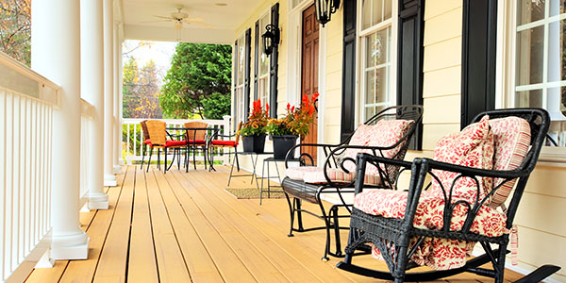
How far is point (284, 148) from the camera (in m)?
5.113
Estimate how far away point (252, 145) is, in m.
5.395
